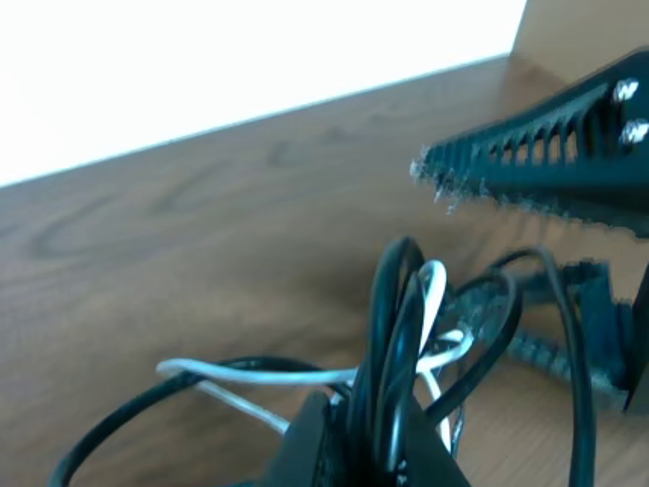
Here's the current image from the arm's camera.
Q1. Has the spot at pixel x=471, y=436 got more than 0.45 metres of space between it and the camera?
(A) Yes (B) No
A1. B

